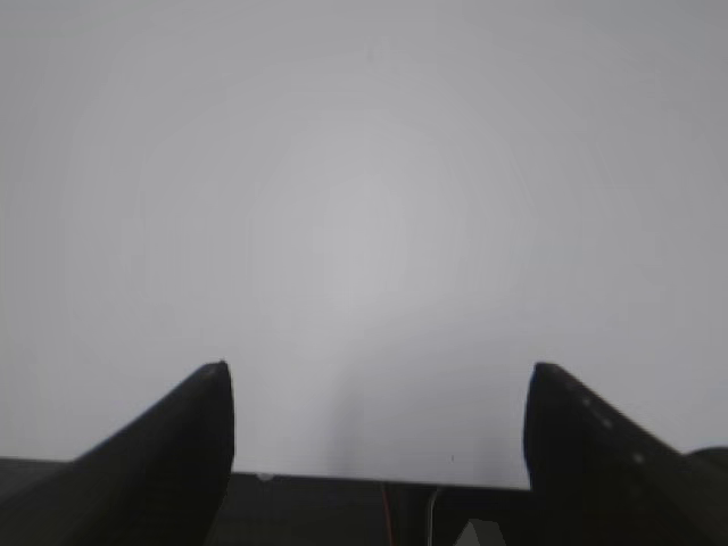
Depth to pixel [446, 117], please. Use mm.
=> Its depth is about 264 millimeters.
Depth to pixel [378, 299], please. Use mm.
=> Its depth is about 255 millimeters.
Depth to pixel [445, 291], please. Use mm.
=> Its depth is about 253 millimeters.
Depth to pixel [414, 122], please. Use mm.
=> Its depth is about 265 millimeters.
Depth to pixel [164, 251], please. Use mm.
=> Its depth is about 263 millimeters.
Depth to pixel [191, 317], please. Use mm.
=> Its depth is about 259 millimeters.
